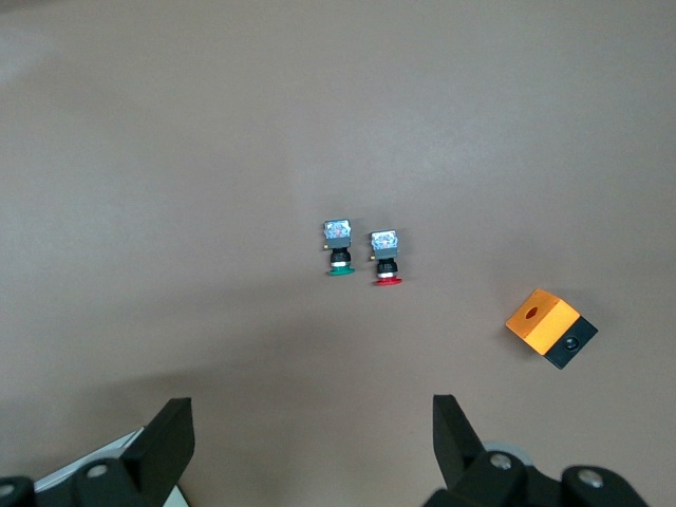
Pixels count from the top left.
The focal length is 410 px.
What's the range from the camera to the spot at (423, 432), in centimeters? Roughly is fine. 63 cm.
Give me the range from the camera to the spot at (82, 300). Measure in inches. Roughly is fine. 25 in.
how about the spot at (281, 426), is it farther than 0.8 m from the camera No.
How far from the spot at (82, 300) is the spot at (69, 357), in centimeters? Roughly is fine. 10 cm.
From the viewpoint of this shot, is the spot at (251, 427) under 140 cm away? Yes.
